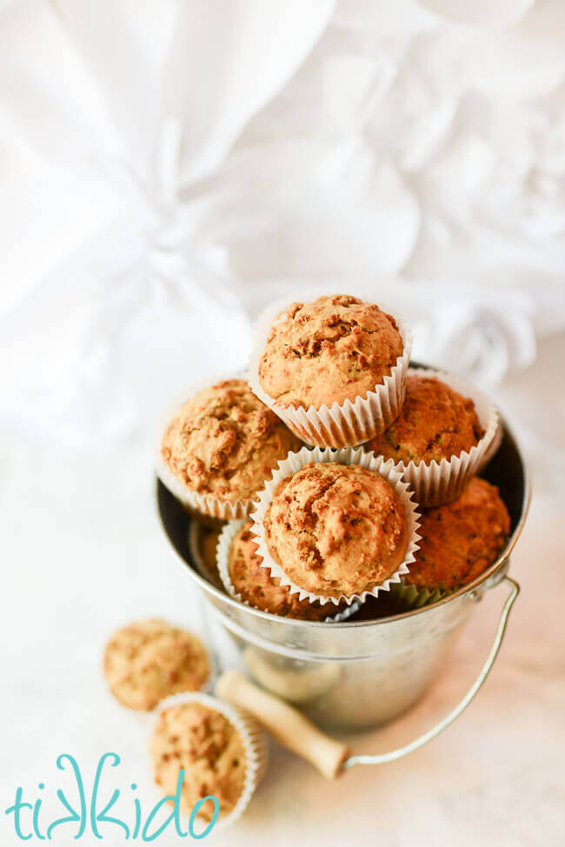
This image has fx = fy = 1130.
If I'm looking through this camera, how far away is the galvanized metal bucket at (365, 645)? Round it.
0.48 m
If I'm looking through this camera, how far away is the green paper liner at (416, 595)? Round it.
0.49 m
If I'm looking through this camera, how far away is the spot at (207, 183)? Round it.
0.68 m
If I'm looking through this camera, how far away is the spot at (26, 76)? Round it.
0.63 m
